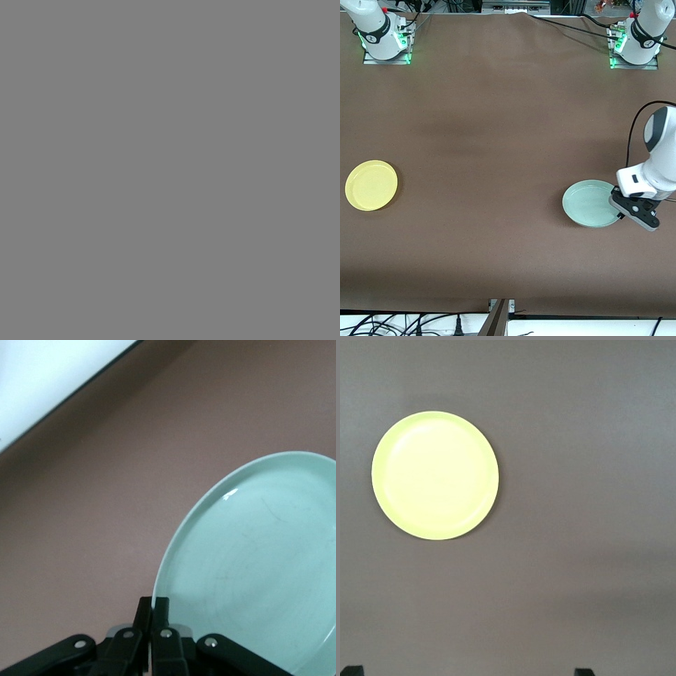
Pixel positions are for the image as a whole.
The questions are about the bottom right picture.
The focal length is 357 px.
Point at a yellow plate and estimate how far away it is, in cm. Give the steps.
Location: (435, 474)
Opposite edges: (389, 429), (481, 521)
Span in pixels = √((481 - 389)² + (521 - 429)²) = 130 px
True span ≈ 18.8 cm
Distance = focal length · true span / span in pixels = 357 · 18.8 / 130 = 51.6 cm
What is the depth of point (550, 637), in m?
0.60
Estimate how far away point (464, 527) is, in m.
0.55
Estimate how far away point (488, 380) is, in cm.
51.0
